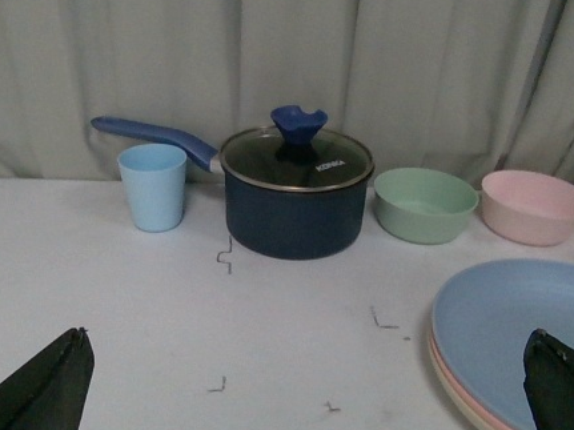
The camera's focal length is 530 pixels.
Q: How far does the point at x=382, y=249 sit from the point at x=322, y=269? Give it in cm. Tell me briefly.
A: approx 8.2 cm
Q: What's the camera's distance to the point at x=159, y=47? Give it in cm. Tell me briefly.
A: About 59.1 cm.
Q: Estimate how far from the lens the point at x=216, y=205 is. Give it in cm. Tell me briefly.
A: Roughly 66.9 cm from the viewpoint.
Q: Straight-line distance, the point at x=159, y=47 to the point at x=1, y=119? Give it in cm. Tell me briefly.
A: Looks like 22.7 cm.
